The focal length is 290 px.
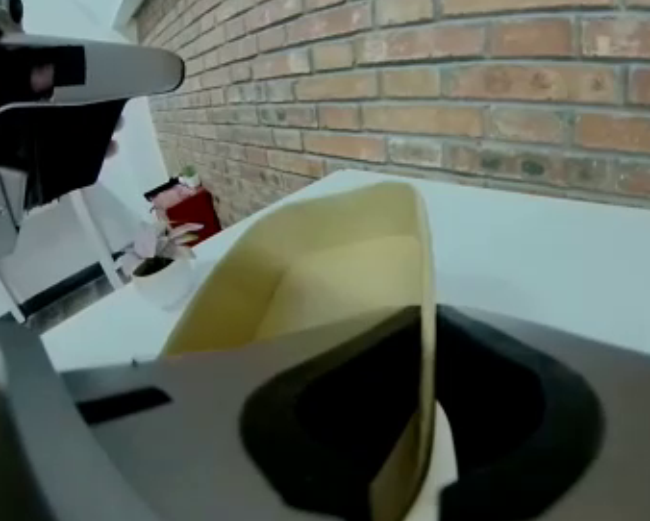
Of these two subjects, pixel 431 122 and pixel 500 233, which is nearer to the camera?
pixel 500 233

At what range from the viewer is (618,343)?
14.4cm

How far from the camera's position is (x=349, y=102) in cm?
47.5

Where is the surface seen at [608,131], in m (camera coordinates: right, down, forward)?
(0.320, -0.128, 0.203)

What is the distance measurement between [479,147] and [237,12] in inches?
26.99

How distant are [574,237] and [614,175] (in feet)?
0.374

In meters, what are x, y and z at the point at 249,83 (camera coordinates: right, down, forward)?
(-0.221, -0.429, 0.675)

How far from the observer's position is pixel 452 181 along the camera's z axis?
40.5 cm

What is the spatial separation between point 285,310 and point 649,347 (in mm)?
246

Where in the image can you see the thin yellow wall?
(427, 272)

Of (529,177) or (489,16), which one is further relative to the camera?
(529,177)

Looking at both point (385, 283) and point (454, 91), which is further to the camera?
point (454, 91)

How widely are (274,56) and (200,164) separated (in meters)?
0.774

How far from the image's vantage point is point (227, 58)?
69.8cm

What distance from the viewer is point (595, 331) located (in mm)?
159

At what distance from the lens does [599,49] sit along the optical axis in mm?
159

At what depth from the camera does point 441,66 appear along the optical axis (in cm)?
31.1

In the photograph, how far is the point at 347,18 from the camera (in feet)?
1.232
